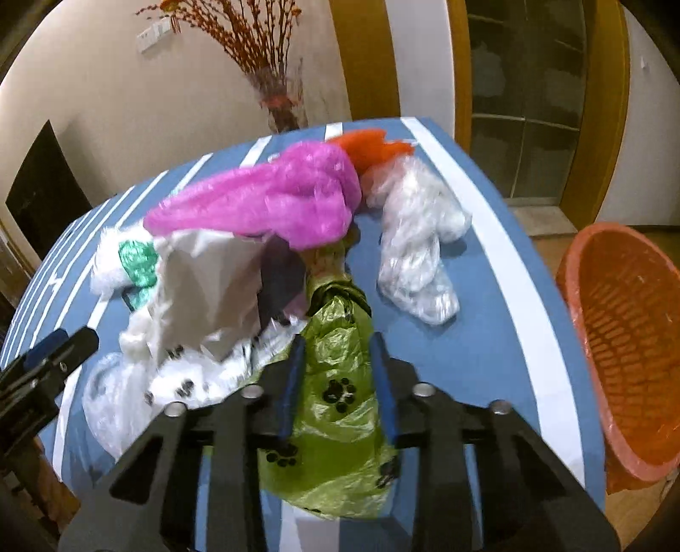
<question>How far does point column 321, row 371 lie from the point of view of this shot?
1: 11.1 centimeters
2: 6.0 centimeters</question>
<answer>1</answer>
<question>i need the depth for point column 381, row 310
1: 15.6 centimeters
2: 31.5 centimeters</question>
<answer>1</answer>
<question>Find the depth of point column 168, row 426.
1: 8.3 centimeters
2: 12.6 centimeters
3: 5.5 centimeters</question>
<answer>3</answer>
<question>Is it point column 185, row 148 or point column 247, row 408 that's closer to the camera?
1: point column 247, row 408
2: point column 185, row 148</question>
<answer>1</answer>
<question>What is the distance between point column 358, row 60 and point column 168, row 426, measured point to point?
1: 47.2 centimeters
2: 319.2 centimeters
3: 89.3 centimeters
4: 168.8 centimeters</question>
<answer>3</answer>
